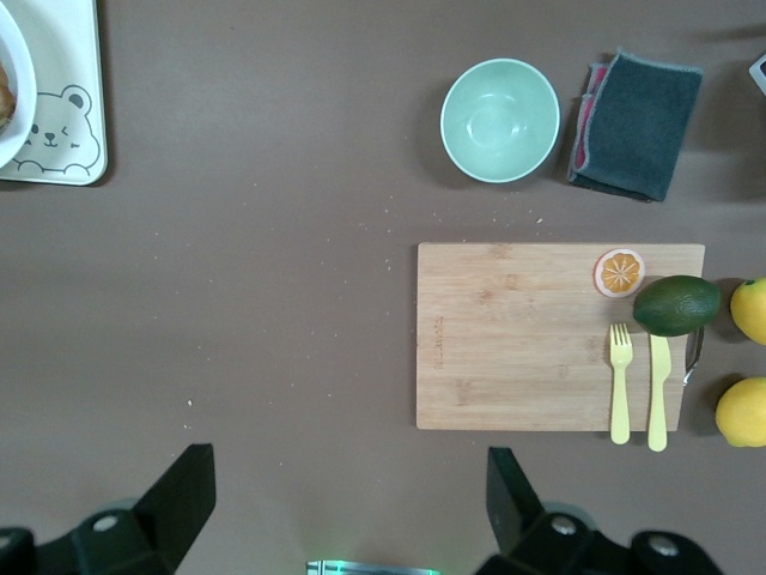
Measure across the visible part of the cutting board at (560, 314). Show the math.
Physical size: about 23.6 cm
Endpoints: (560, 244), (560, 430)
Size in the image = 430 - 244 = 186 px
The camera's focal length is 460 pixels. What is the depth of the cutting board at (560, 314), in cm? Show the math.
Distance = focal length * physical size / size in the image = 460 * 23.6 / 186 = 58.4 cm
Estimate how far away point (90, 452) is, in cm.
64.0
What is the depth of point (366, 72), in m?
0.51
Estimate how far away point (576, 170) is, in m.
0.49
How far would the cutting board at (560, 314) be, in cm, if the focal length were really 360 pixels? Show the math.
Distance = focal length * physical size / size in the image = 360 * 23.6 / 186 = 45.7 cm
